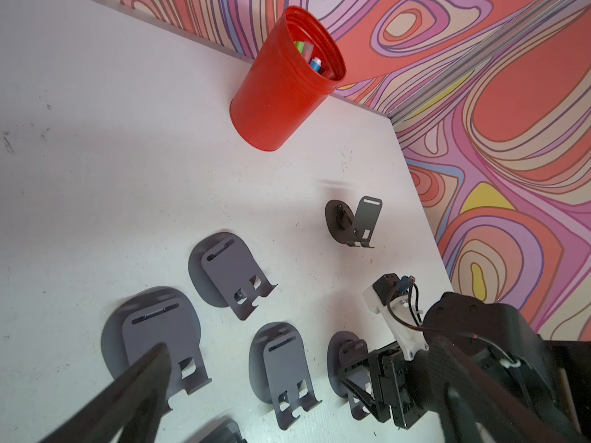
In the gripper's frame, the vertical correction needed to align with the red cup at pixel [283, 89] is 8.1 centimeters up.
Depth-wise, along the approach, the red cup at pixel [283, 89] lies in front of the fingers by 29.5 centimeters.
